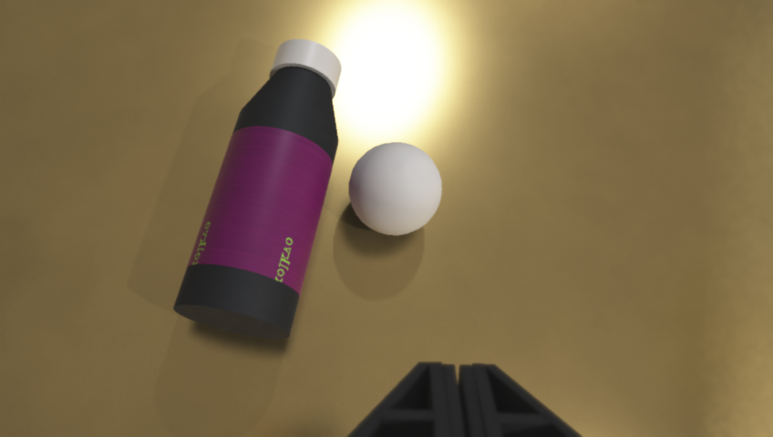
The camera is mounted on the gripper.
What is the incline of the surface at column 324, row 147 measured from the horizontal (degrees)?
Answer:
52 deg
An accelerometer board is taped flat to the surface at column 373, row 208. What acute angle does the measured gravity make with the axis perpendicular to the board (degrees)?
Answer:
63 deg
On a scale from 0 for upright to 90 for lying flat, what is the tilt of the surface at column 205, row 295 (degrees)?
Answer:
66 deg
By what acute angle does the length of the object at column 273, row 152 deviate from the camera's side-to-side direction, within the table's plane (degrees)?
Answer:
79 deg
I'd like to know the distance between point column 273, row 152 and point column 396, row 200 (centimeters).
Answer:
5 centimeters
